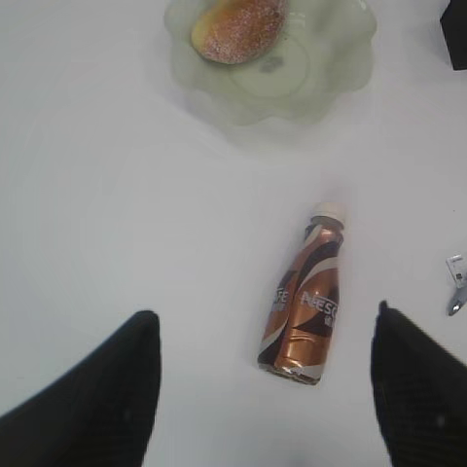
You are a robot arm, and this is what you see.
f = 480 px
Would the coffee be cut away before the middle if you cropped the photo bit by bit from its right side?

Yes

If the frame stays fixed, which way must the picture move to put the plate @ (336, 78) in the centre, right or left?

Left

